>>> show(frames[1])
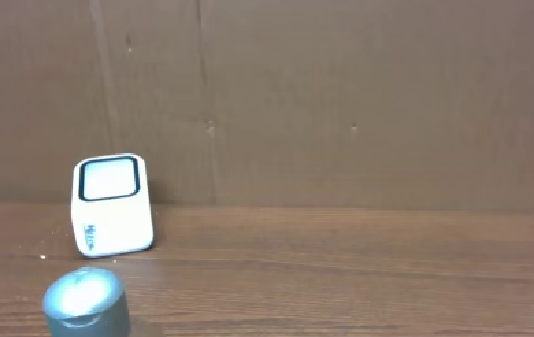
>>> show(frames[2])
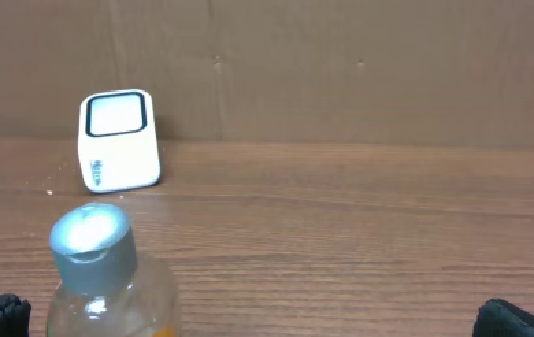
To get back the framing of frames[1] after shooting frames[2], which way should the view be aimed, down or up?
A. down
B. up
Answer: B
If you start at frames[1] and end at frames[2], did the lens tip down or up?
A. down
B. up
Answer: A
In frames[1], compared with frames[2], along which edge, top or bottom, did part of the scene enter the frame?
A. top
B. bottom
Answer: A
